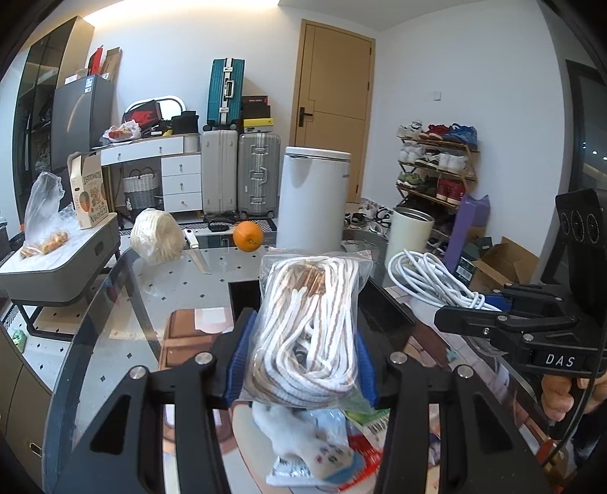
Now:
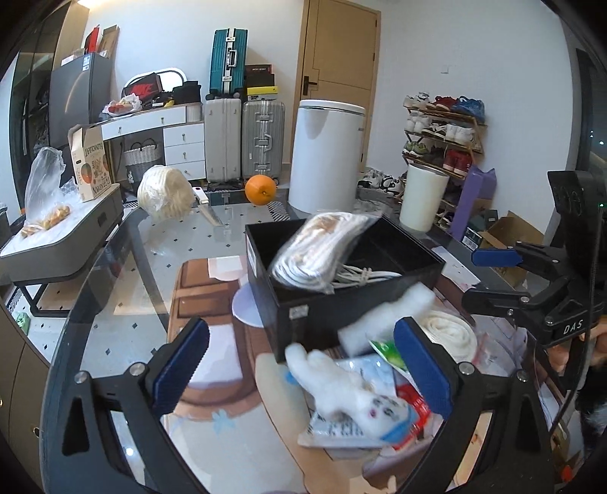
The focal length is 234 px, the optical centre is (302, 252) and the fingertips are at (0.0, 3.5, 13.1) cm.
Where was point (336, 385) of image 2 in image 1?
[289, 433]
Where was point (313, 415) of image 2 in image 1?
[276, 459]
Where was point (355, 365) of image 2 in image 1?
[314, 414]
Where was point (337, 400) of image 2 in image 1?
[288, 447]
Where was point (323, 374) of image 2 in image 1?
[279, 424]
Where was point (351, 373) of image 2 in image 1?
[306, 423]
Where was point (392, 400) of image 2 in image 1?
[339, 449]
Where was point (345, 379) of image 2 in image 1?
[297, 428]
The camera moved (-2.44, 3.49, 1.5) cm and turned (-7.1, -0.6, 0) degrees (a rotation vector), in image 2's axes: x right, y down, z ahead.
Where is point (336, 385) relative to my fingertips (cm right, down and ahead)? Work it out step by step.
Same point in image 1: (289, 433)
Lens distortion: too large to triangulate
Estimated depth ≈ 12.3 cm
Right of the camera ≈ 2.0 cm
Down from the camera ≈ 7.9 cm
From the fingertips = (right, down, depth) - fingertips = (2.0, 7.9, 12.3) - (0.0, 3.5, 13.1) = (2.0, 4.4, -0.8) cm
Between the fingers? no
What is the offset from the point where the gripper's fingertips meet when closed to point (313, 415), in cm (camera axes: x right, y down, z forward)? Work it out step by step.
Same point in image 1: (276, 459)
Lens distortion: too large to triangulate
Estimated depth ≈ 13.4 cm
Right of the camera ≈ 0.8 cm
Down from the camera ≈ 11.3 cm
From the fingertips = (right, down, depth) - fingertips = (0.8, 11.3, 13.4) - (0.0, 3.5, 13.1) = (0.8, 7.8, 0.3) cm
Between the fingers? no
